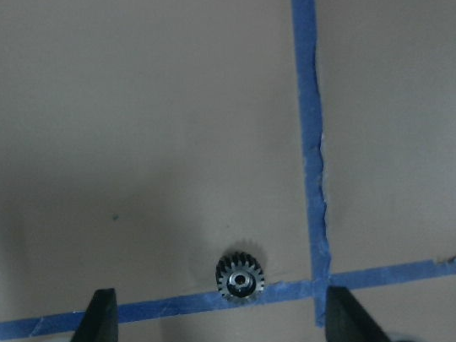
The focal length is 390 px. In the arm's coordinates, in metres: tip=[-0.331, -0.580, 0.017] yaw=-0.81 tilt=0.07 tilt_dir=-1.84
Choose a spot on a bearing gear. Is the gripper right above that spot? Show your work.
Bearing gear: pixel (239, 275)
Going straight down, the gripper lands at: (214, 278)
Offset right in the image ≈ 0.012 m
Offset up in the image ≈ 0.001 m
Image right, in the arm's axes = (cos(yaw), sin(yaw)) = (cos(-0.81), sin(-0.81)) = (0.689, -0.724)
Image up, in the arm's axes = (-sin(yaw), cos(yaw)) = (0.724, 0.689)
Move = offset right × image right + offset up × image up = 0.012 × (0.689, -0.724) + 0.001 × (0.724, 0.689) = (0.009, -0.008) m
New position = tip + move = (-0.331, -0.580) + (0.009, -0.008) = (-0.322, -0.588) m
Distance to move = √(0.009² + (-0.008)²) = 0.012 m
Lined up (within 0.02 m)? 0.012 < 0.02, so yes
